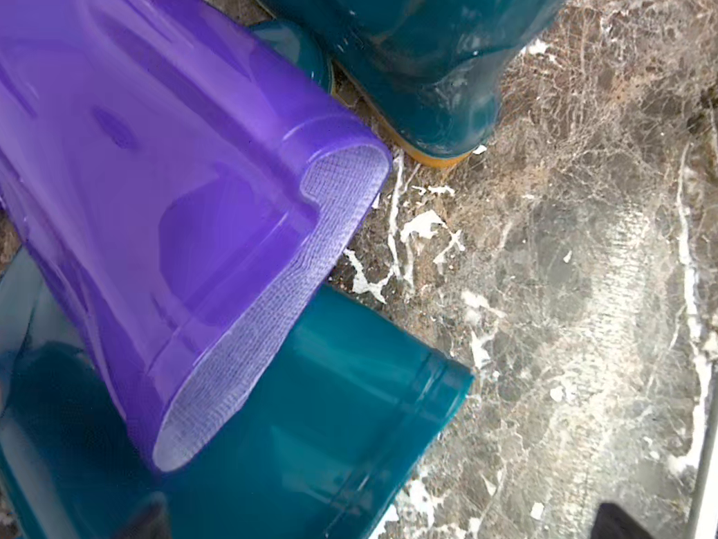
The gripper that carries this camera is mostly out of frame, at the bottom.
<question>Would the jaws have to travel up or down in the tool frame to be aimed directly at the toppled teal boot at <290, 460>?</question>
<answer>Down.</answer>
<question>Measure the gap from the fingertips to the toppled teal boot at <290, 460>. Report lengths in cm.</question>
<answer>10.2 centimeters.</answer>
